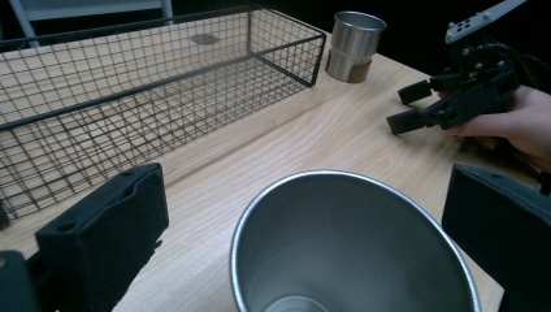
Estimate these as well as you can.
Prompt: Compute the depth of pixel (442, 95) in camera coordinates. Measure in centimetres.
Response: 37.9 centimetres

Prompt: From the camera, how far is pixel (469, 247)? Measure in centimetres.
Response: 8.0 centimetres

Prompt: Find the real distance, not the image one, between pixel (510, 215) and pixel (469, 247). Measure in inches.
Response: 0.7 inches

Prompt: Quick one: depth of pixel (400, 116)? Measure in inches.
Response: 13.1 inches

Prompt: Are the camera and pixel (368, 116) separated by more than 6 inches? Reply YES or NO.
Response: YES

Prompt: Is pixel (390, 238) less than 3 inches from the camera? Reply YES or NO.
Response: NO

